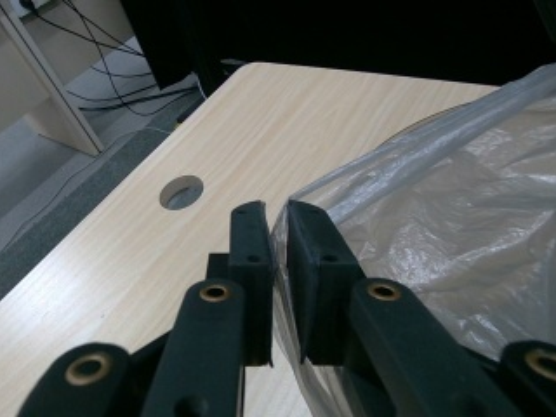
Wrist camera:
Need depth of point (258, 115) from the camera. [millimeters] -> 457 millimeters
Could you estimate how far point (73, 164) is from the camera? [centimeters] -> 167.2 centimeters
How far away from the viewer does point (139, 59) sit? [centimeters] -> 207.9 centimeters
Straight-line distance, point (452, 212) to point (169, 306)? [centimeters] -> 24.2 centimeters
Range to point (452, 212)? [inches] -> 5.2 inches
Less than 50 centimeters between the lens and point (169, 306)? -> Yes
